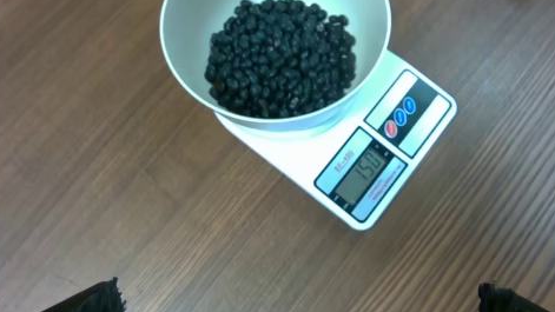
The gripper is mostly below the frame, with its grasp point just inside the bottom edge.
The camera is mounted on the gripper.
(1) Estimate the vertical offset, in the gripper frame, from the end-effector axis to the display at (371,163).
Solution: 2.7 inches down
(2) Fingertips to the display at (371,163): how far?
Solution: ~9.8 inches
